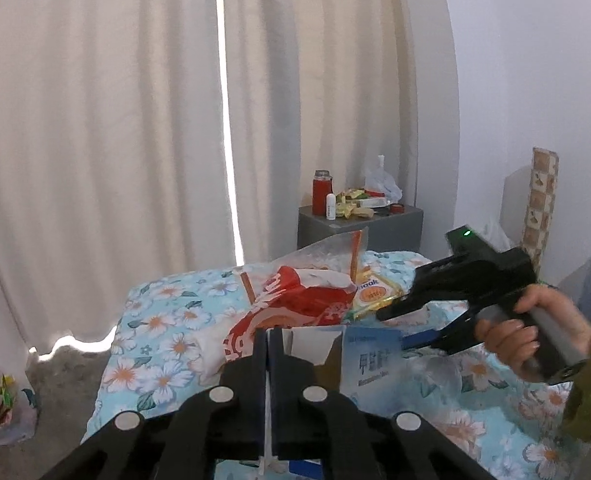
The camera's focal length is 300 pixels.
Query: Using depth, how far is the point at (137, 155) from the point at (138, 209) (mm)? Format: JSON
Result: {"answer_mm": 222}
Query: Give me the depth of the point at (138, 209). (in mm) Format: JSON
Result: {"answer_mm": 1089}
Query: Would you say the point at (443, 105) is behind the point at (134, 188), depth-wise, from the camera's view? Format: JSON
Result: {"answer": true}
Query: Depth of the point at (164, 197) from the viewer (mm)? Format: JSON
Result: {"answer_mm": 1140}
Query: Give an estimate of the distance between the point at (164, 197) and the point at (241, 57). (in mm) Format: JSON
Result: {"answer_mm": 656}
